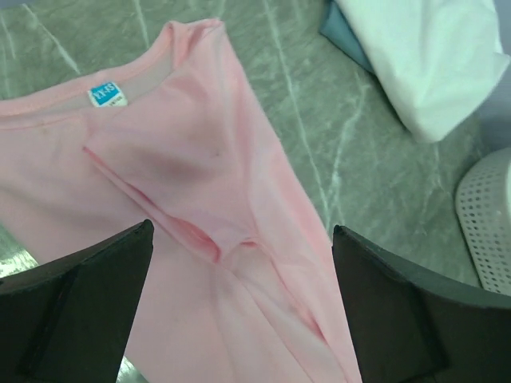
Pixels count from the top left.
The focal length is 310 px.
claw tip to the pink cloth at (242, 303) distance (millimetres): 180
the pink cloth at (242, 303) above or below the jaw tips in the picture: below
